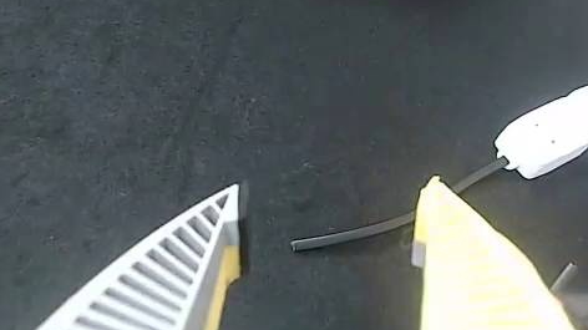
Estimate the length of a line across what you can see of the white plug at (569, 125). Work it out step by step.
Physical span ~ 3.0 cm
Edge pixels: (554, 99), (584, 150)
Span in the image = sqrt((584 - 554)**2 + (150 - 99)**2) = 59 px
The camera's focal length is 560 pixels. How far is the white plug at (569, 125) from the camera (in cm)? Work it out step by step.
Distance from the camera = focal length * physical span / span in the image = 560 * 3.0 / 59 = 28.5 cm
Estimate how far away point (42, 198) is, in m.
0.246
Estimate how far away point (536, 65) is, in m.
0.360
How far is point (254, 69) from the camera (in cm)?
31.3
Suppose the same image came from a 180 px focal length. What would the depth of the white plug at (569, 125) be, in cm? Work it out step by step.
Distance from the camera = focal length * physical span / span in the image = 180 * 3.0 / 59 = 9.2 cm
